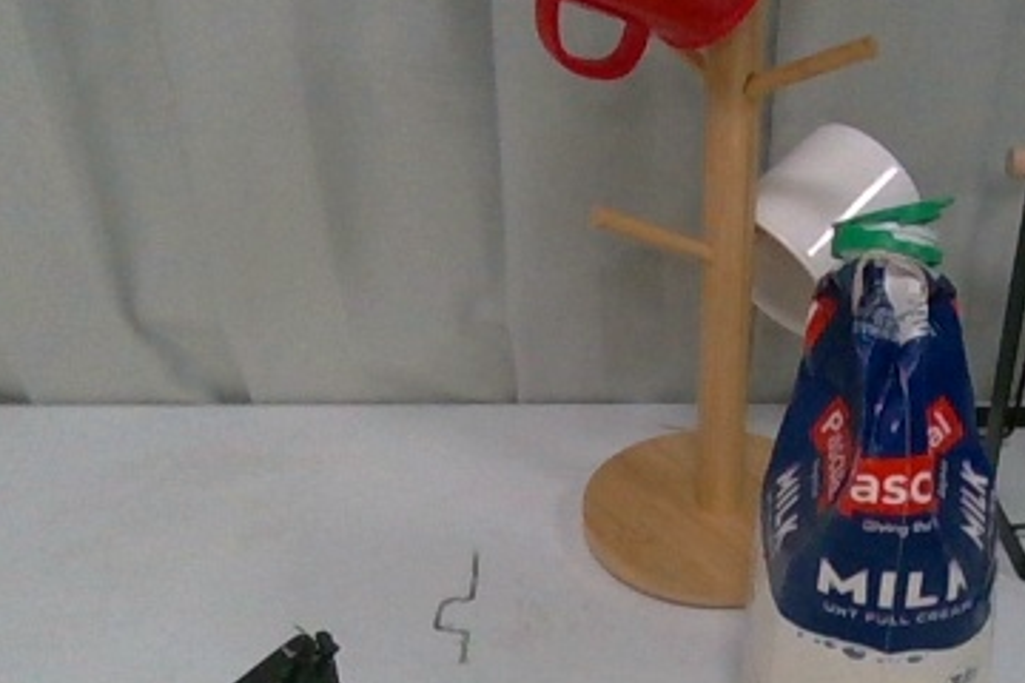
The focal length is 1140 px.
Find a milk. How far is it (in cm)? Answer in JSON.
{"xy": [878, 564], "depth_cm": 30.1}
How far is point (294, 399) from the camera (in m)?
0.612
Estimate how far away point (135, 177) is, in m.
0.532
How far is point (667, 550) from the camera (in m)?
0.500
